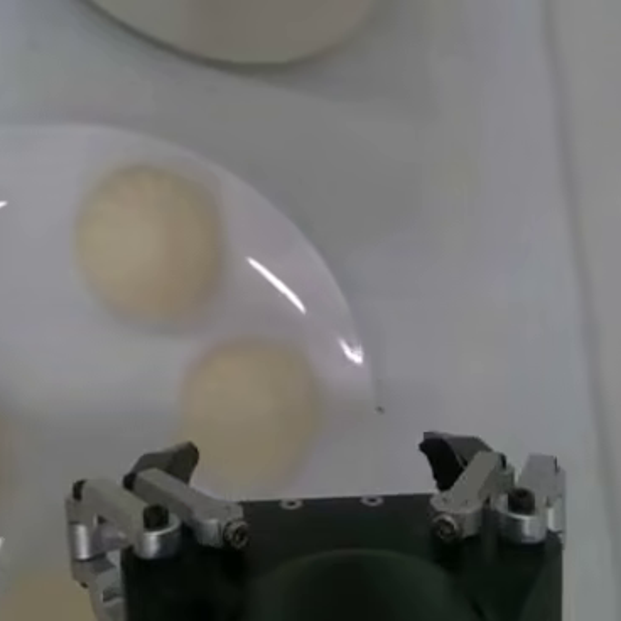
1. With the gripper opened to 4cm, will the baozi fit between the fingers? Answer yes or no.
no
